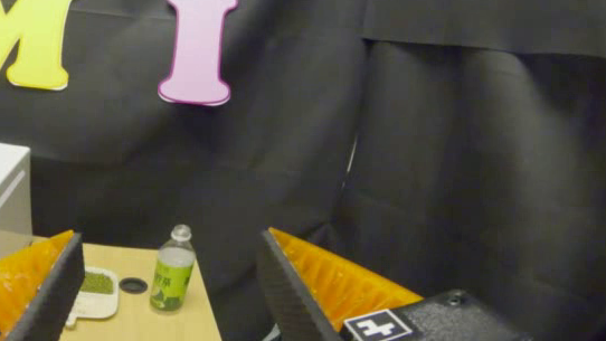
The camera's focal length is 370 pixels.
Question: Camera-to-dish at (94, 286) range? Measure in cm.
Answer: 54.7 cm.

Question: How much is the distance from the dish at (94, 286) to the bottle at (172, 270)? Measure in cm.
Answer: 18.3 cm.

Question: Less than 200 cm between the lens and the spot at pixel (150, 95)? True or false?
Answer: True.

